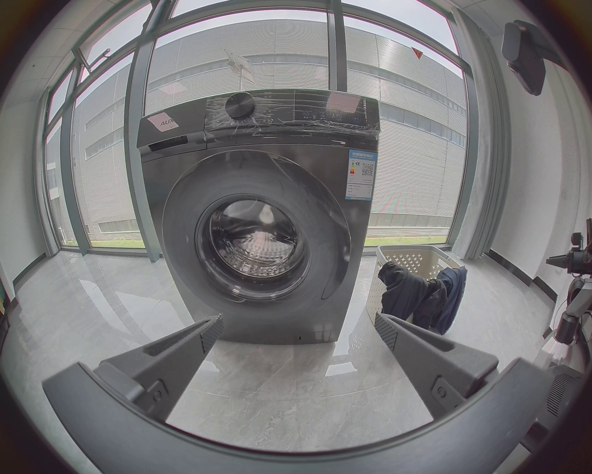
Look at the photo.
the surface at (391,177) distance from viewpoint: 1.109 m.
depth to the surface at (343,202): 0.354 m.
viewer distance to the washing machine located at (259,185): 0.313 m.
